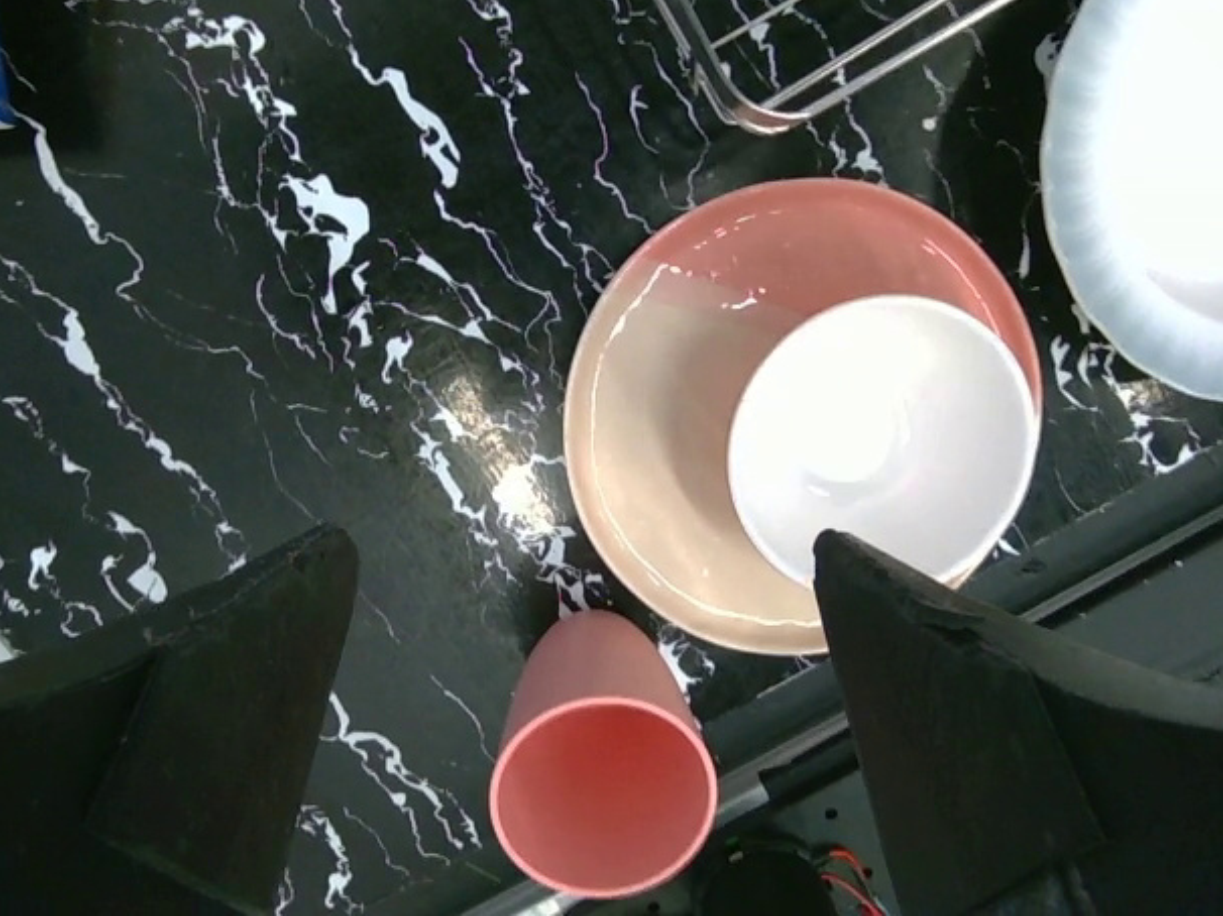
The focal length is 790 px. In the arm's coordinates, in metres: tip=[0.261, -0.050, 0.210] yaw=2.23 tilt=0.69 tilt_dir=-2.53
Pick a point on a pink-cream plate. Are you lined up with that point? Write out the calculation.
Pink-cream plate: at (656, 452)
Going straight down, the gripper lands at: (576, 408)
Gap right in the image ≈ 0.035 m
Gap up in the image ≈ -0.021 m
Image right, in the arm's axes = (cos(yaw), sin(yaw)) = (cos(2.23), sin(2.23)) = (-0.612, 0.790)
Image up, in the arm's axes = (-sin(yaw), cos(yaw)) = (-0.790, -0.612)
Move = gap right · image right + gap up · image up = 0.035 · (-0.612, 0.790) + (-0.021) · (-0.790, -0.612) = (-0.005, 0.041) m
New position = tip + move = (0.261, -0.050) + (-0.005, 0.041) = (0.256, -0.009) m
Length of the move = √((-0.005)² + 0.041²) = 0.041 m
Lined up (within 0.02 m)? 0.041 ≥ 0.02, so no
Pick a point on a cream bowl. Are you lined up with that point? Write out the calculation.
Cream bowl: at (882, 463)
Going straight down, the gripper lands at: (576, 408)
Gap right in the image ≈ 0.136 m
Gap up in the image ≈ -0.025 m
Image right, in the arm's axes = (cos(yaw), sin(yaw)) = (cos(2.23), sin(2.23)) = (-0.612, 0.790)
Image up, in the arm's axes = (-sin(yaw), cos(yaw)) = (-0.790, -0.612)
Move = gap right · image right + gap up · image up = 0.136 · (-0.612, 0.790) + (-0.025) · (-0.790, -0.612) = (-0.063, 0.123) m
New position = tip + move = (0.261, -0.050) + (-0.063, 0.123) = (0.198, 0.073) m
Length of the move = √((-0.063)² + 0.123²) = 0.138 m
Lined up (within 0.02 m)? 0.138 ≥ 0.02, so no
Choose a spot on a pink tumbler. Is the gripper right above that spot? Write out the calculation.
Pink tumbler: at (602, 795)
Going straight down, the gripper lands at: (576, 408)
Gap right in the image ≈ 0.011 m
Gap up in the image ≈ -0.146 m
Image right, in the arm's axes = (cos(yaw), sin(yaw)) = (cos(2.23), sin(2.23)) = (-0.612, 0.790)
Image up, in the arm's axes = (-sin(yaw), cos(yaw)) = (-0.790, -0.612)
Move = gap right · image right + gap up · image up = 0.011 · (-0.612, 0.790) + (-0.146) · (-0.790, -0.612) = (0.109, 0.098) m
New position = tip + move = (0.261, -0.050) + (0.109, 0.098) = (0.370, 0.048) m
Length of the move = √(0.109² + 0.098²) = 0.147 m
Lined up (within 0.02 m)? 0.147 ≥ 0.02, so no
